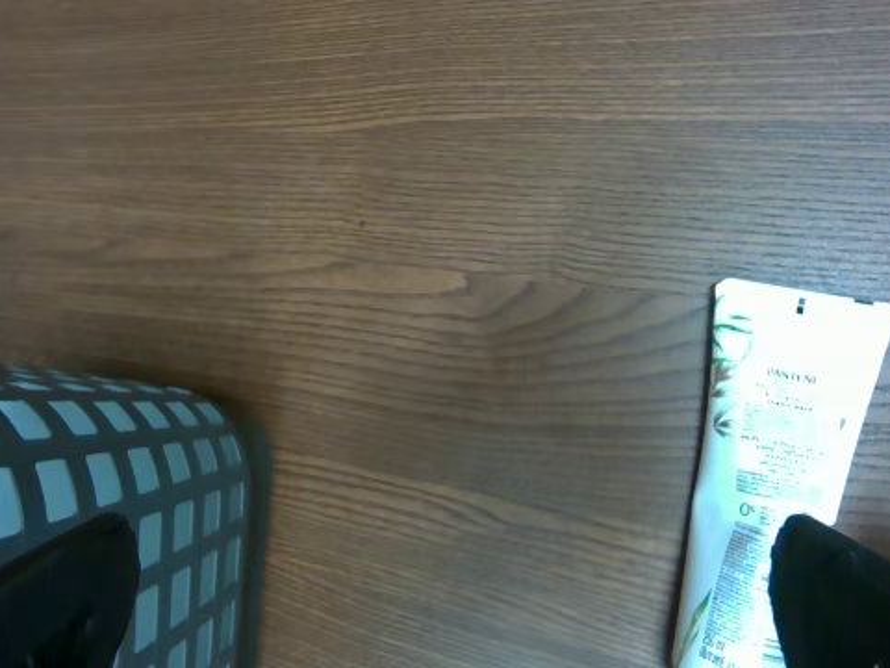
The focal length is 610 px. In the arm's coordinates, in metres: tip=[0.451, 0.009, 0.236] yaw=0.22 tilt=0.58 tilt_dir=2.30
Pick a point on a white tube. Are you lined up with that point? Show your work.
White tube: at (800, 342)
Where the gripper would land: (578, 418)
Offset right in the image ≈ 0.103 m
Offset up in the image ≈ 0.039 m
Image right, in the arm's axes = (cos(yaw), sin(yaw)) = (cos(0.22), sin(0.22)) = (0.976, 0.218)
Image up, in the arm's axes = (-sin(yaw), cos(yaw)) = (-0.218, 0.976)
Move = offset right × image right + offset up × image up = 0.103 × (0.976, 0.218) + 0.039 × (-0.218, 0.976) = (0.092, 0.061) m
Goal = tip + move = (0.451, 0.009) + (0.092, 0.061) = (0.543, 0.070) m
Length of the move = √(0.092² + 0.061²) = 0.110 m
Lined up (within 0.02 m)? 0.110 ≥ 0.02, so no
